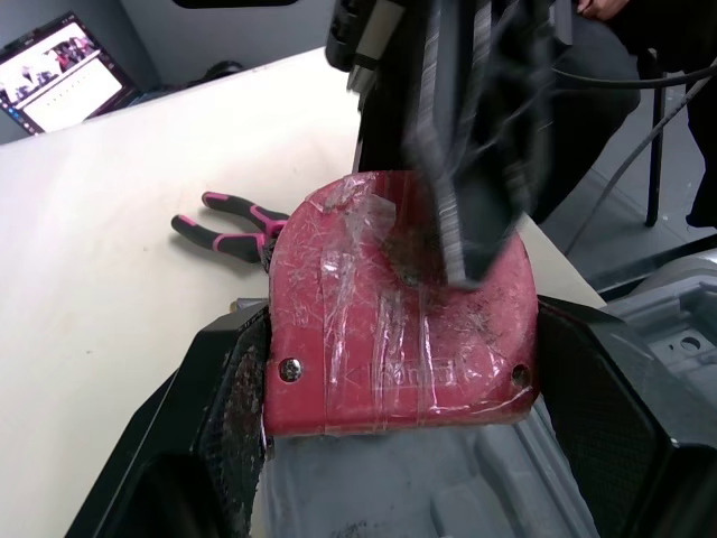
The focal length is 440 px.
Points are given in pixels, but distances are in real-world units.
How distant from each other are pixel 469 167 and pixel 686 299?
0.672 ft

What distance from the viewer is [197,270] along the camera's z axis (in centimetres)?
33.4

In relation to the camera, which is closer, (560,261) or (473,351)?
(473,351)

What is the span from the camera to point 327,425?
8.1cm

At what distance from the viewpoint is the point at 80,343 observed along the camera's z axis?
12.22 inches

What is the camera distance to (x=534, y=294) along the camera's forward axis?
9.0 centimetres

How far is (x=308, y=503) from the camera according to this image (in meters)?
0.193

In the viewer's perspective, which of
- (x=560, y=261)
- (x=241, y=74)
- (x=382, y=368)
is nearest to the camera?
(x=382, y=368)

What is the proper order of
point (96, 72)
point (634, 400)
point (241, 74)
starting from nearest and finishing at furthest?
1. point (634, 400)
2. point (241, 74)
3. point (96, 72)

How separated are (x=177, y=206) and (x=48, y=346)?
0.494 feet

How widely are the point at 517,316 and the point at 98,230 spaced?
1.362 ft

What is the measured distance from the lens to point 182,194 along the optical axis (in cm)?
40.8

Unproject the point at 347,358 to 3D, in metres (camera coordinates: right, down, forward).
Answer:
(-0.003, 0.017, 0.084)

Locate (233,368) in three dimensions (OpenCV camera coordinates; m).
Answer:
(-0.021, 0.016, 0.071)

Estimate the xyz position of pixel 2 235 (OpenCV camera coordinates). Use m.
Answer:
(-0.354, -0.034, 0.431)

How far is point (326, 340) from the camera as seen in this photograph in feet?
0.280

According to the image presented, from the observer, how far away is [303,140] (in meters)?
0.424

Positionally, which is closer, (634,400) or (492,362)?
(634,400)

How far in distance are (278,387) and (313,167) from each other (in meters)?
0.328

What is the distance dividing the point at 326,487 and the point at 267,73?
50.4cm

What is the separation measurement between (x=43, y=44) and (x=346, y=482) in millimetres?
1157

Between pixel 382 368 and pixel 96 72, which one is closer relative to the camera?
pixel 382 368

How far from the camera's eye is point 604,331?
0.243 ft
